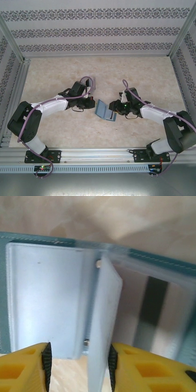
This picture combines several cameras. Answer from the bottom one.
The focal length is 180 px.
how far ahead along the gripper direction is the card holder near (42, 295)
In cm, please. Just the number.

4.7

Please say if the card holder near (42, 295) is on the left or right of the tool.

left

